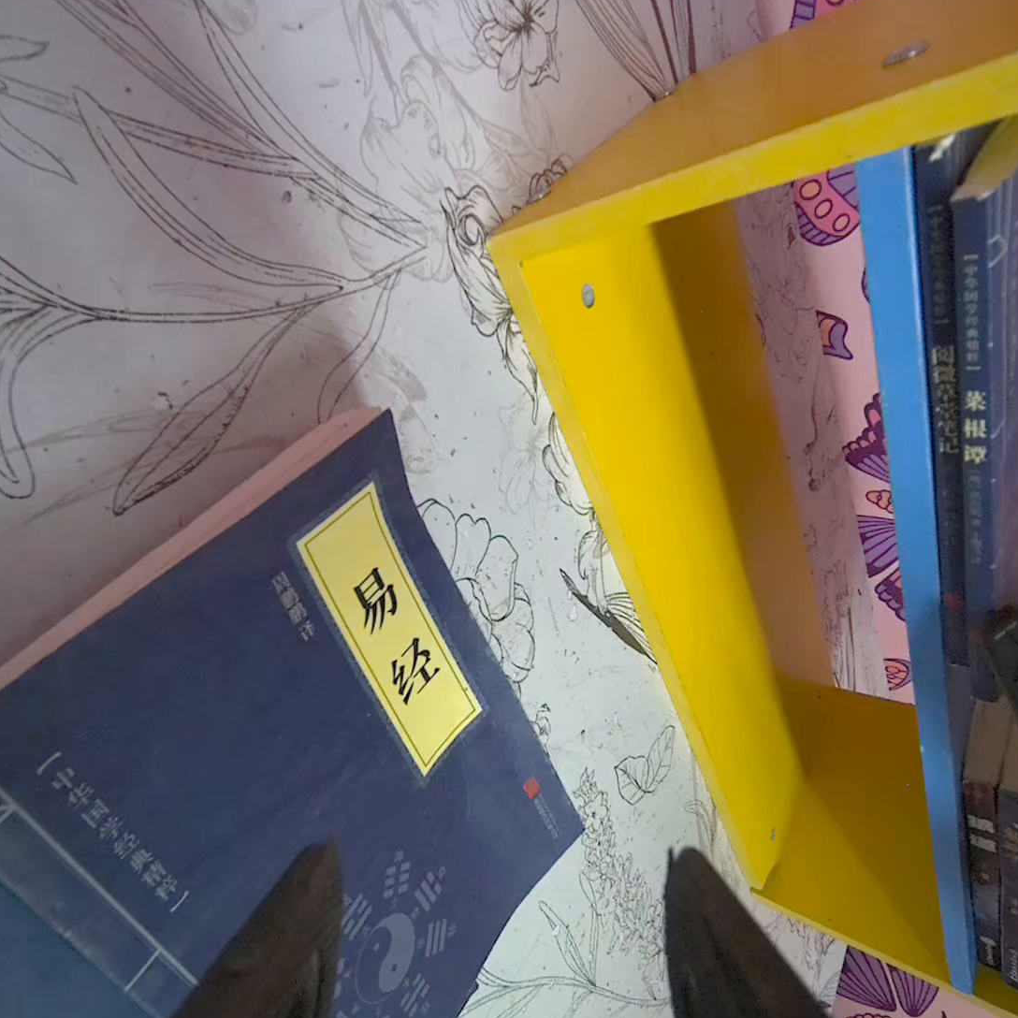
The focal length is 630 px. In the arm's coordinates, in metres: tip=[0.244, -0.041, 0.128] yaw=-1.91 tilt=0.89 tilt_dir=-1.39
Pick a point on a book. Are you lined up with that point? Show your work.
Book: pixel (270, 698)
Where the gripper would land if lowered straight down: (219, 726)
Offset right in the picture ≈ 0.014 m
Offset up in the picture ≈ 0.003 m
Picture right, in the arm's axes = (cos(yaw), sin(yaw)) = (cos(-1.91), sin(-1.91)) = (-0.333, -0.943)
Picture up, in the arm's axes = (-sin(yaw), cos(yaw)) = (0.943, -0.333)
Move = offset right · picture right + offset up · picture up = 0.014 · (-0.333, -0.943) + 0.003 · (0.943, -0.333) = (-0.002, -0.014) m
New position = tip + move = (0.244, -0.041) + (-0.002, -0.014) = (0.242, -0.055) m
Length of the move = √((-0.002)² + (-0.014)²) = 0.014 m
Lined up (within 0.02 m)? 0.014 < 0.02, so yes
